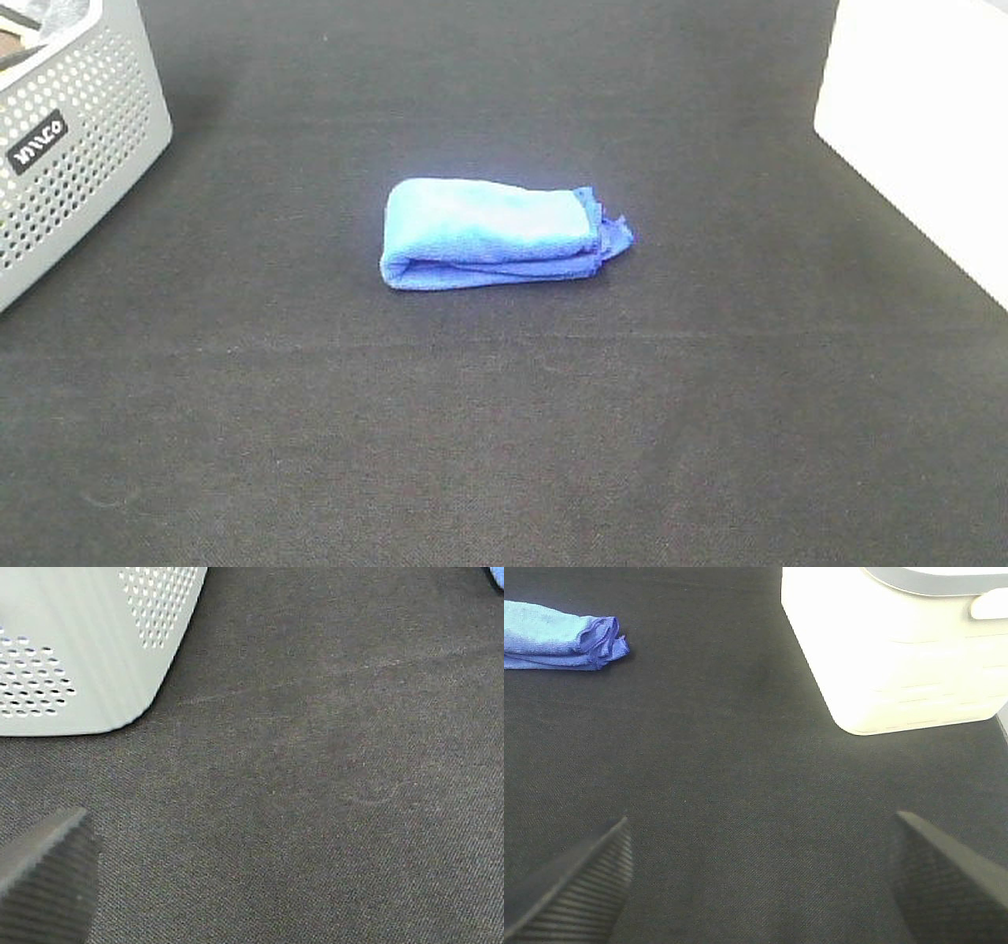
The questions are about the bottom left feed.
Does the end effector have to travel left to line up with the perforated grey basket seen at (93, 629)?
yes
